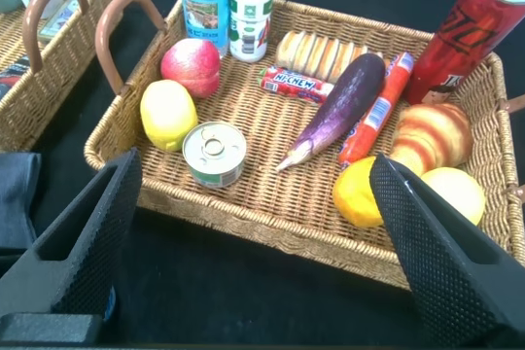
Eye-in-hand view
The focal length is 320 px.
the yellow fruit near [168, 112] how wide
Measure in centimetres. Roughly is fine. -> approx. 6 centimetres
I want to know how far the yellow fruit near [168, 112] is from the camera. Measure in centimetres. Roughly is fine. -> approx. 33 centimetres
